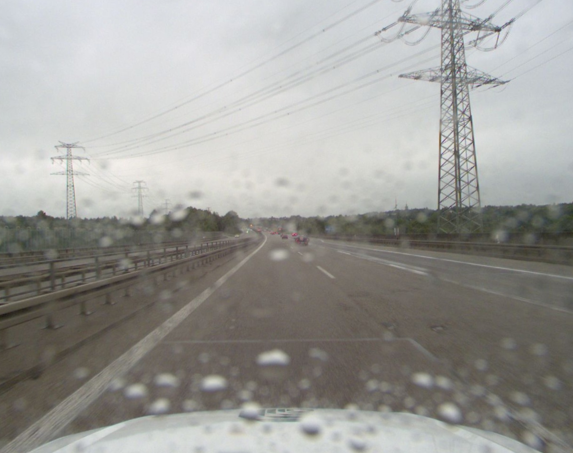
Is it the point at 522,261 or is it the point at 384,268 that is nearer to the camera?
the point at 384,268

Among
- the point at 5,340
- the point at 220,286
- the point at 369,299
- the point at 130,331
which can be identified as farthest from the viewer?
the point at 220,286

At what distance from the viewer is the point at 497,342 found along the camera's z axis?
21.2ft

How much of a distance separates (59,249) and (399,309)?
5195 centimetres

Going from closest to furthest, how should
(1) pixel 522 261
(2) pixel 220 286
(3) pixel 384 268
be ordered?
(2) pixel 220 286 → (3) pixel 384 268 → (1) pixel 522 261

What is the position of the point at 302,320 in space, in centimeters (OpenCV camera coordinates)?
(27, 166, 826)

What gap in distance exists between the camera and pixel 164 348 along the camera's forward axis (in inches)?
244

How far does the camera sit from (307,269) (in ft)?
65.0

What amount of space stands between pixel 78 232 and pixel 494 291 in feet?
184

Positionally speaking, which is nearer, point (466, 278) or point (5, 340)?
point (5, 340)

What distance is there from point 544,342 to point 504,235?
91.0 ft

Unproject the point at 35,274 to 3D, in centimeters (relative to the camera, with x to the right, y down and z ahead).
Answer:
(-622, 117, 1116)

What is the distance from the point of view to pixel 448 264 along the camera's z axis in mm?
22053

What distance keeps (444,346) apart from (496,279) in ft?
32.1

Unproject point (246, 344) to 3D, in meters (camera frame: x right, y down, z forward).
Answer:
(-0.57, 1.62, 6.36)

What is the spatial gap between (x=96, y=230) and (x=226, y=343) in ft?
208

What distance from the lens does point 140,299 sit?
10.7 m

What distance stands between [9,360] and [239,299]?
5938 mm

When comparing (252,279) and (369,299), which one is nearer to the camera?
(369,299)

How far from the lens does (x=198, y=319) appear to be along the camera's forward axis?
8.40 meters

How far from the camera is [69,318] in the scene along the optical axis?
8173mm

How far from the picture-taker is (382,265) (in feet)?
71.1

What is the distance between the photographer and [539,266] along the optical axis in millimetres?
20094
